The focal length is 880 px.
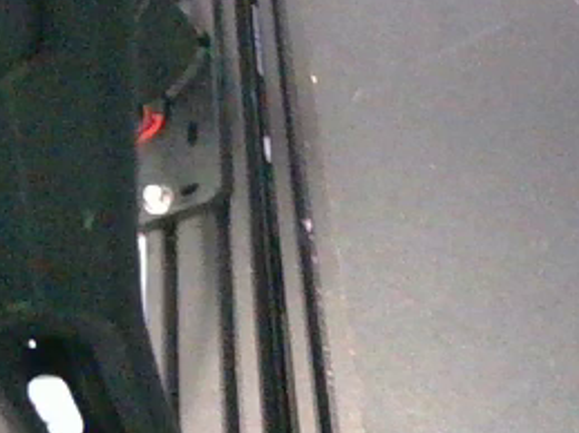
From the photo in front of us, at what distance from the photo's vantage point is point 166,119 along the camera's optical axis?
1.554ft

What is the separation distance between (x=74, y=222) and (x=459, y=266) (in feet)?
1.052

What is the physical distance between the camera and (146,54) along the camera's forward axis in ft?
1.481

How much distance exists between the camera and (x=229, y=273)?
0.424 meters

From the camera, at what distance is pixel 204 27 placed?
499 mm

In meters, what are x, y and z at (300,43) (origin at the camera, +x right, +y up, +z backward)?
(0.007, 0.095, -0.478)

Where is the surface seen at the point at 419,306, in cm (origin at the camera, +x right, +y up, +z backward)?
(5.5, -3.8, -36.8)

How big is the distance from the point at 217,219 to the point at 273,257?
0.125 feet

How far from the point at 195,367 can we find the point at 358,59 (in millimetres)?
177

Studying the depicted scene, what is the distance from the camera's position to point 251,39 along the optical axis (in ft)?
1.637

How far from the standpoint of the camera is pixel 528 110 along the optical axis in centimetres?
39.1

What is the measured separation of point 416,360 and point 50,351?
301mm

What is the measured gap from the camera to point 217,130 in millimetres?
456

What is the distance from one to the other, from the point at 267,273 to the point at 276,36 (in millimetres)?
147

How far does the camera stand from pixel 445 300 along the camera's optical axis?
0.364 m

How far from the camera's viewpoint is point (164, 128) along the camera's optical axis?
0.473 metres

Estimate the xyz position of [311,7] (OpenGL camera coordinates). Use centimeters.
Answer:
(1.3, 11.7, -48.9)
